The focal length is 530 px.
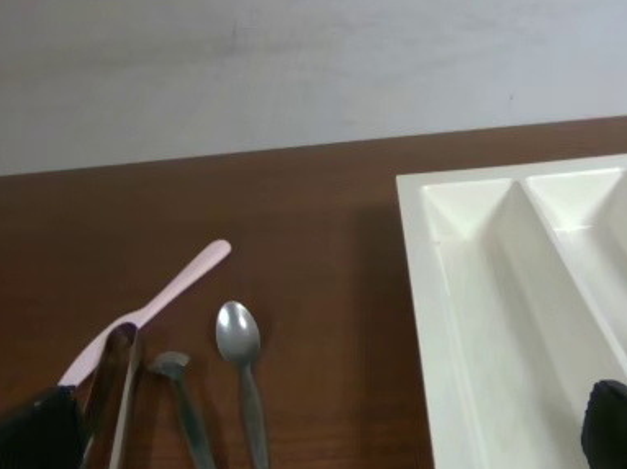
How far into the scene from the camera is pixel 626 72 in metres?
0.541

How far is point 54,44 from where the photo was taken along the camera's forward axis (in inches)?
23.11

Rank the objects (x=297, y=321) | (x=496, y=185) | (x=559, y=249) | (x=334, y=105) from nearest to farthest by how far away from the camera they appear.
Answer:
(x=559, y=249), (x=297, y=321), (x=496, y=185), (x=334, y=105)

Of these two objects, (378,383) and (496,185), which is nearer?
(378,383)

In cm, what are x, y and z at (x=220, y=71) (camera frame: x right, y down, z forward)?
(-10.1, -18.0, 58.5)

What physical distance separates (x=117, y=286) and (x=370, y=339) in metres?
0.218

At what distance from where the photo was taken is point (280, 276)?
41.4 centimetres

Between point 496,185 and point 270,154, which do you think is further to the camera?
point 270,154

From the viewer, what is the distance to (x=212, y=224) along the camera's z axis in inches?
19.69

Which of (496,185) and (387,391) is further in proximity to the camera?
(496,185)

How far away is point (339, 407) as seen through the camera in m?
0.302

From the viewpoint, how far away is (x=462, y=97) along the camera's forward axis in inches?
22.56

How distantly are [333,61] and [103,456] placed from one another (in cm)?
43.1

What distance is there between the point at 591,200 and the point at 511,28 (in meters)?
0.229

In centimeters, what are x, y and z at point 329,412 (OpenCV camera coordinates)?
(1.0, 10.1, 30.1)

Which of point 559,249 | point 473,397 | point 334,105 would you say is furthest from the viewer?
point 334,105

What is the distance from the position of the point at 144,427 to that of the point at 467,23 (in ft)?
1.541

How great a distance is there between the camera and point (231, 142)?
0.629 m

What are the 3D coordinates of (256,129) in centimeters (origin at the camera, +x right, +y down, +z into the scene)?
(-6.5, -12.1, 61.7)

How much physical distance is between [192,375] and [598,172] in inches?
12.70

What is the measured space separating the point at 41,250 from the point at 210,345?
0.242 metres

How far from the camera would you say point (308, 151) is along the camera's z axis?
61.0 cm

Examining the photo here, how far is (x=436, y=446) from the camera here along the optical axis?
210mm
